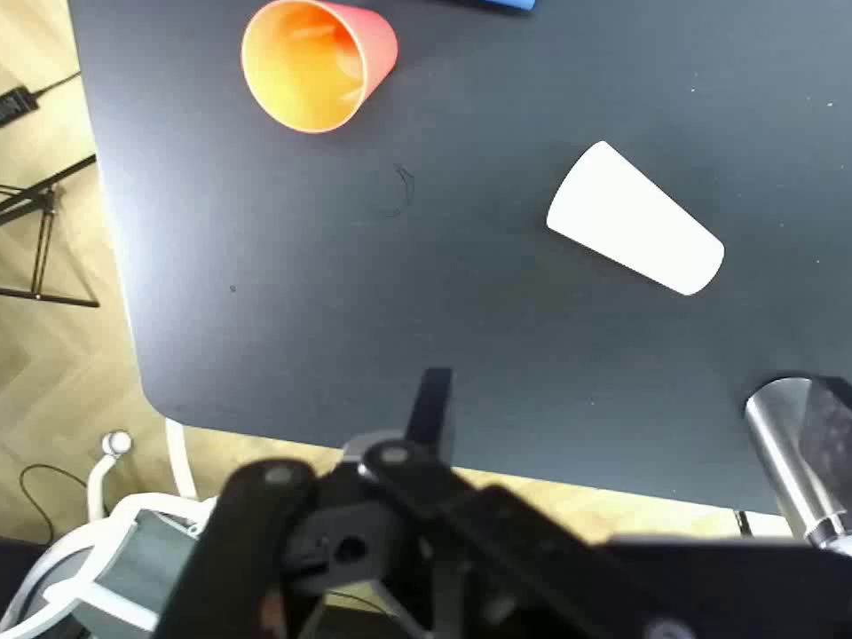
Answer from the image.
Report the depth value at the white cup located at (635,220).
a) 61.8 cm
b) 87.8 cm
a)
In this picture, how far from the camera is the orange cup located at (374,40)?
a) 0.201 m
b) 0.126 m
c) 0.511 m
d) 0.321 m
c)
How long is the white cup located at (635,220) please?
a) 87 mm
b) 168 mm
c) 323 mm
b)
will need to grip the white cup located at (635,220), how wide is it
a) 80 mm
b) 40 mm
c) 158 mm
a)
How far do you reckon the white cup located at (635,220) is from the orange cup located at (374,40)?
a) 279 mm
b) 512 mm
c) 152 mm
a)
